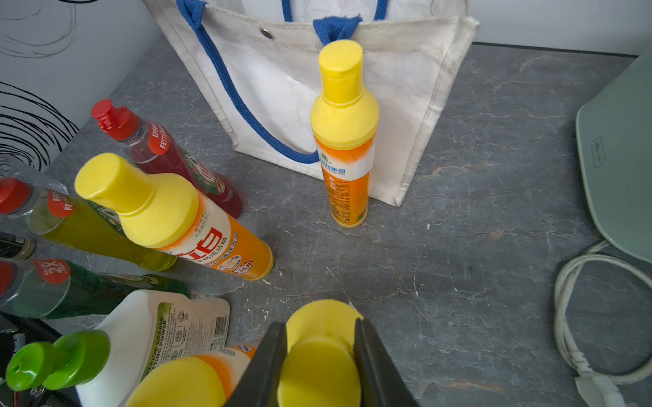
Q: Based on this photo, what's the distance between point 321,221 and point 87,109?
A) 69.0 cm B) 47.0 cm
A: A) 69.0 cm
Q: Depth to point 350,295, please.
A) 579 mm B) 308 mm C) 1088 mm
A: B) 308 mm
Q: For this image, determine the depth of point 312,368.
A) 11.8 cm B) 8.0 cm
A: B) 8.0 cm
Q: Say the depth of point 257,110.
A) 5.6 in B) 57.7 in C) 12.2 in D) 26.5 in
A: C) 12.2 in
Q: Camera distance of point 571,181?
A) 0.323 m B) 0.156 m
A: A) 0.323 m
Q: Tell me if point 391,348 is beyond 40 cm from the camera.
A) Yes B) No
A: B) No
